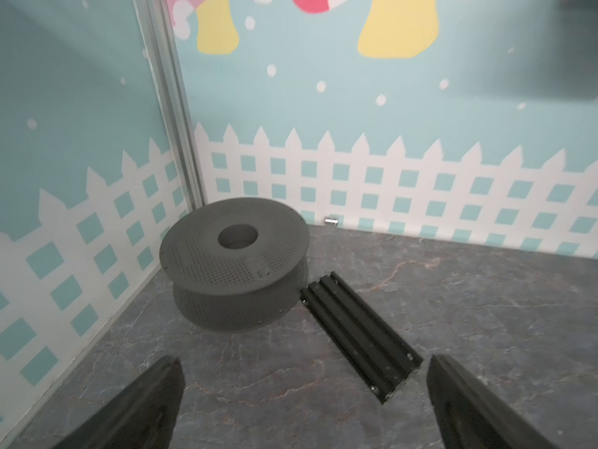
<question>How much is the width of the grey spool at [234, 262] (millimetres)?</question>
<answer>166 mm</answer>
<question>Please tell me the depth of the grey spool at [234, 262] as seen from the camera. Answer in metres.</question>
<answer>0.316 m</answer>
